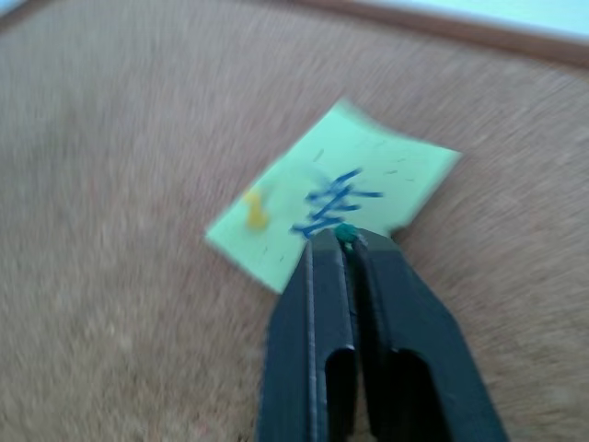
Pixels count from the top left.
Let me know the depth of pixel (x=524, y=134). 13 cm.
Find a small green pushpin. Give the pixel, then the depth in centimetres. (x=345, y=234), 10 cm
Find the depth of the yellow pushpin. 12 cm.
